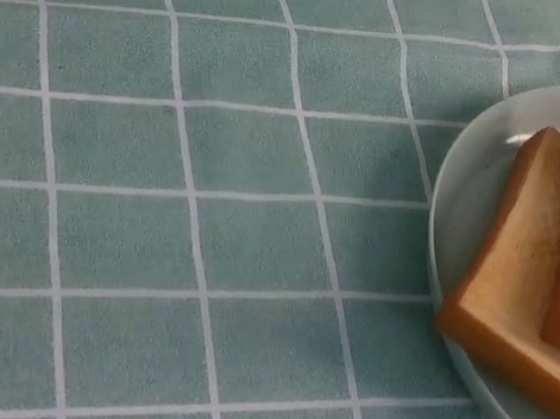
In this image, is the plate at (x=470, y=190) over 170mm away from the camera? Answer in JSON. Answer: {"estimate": true}
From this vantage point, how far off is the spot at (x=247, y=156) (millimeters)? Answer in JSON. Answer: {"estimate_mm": 396}
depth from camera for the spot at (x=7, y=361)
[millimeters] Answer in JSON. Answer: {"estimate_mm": 320}
